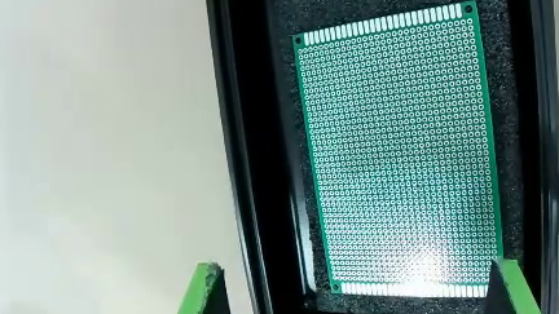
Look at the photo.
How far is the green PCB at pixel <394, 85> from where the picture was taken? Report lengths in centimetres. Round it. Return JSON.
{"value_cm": 19}
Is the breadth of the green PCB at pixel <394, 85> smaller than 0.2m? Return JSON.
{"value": true}
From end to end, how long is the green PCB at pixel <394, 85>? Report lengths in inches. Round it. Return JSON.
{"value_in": 5}
